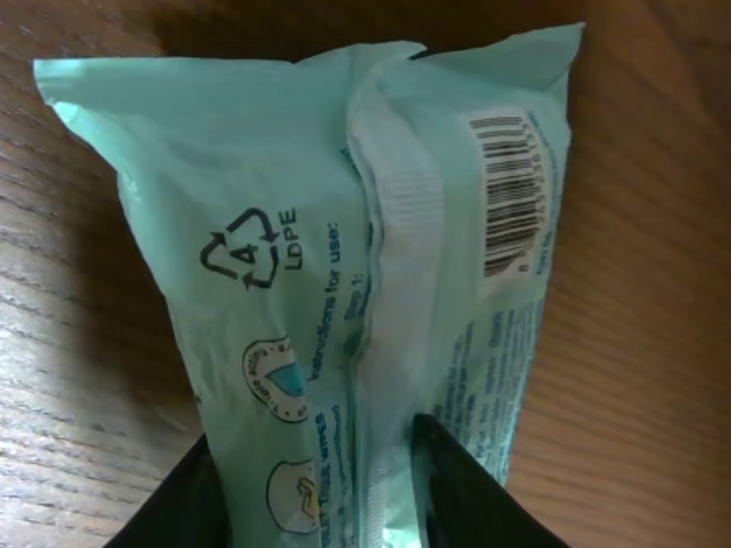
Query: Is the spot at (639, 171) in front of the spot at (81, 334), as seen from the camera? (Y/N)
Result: N.
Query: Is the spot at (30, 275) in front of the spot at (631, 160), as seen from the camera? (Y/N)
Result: Y.
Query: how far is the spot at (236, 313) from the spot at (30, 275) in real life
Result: 4 centimeters.
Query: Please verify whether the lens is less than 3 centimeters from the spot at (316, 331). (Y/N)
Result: N.
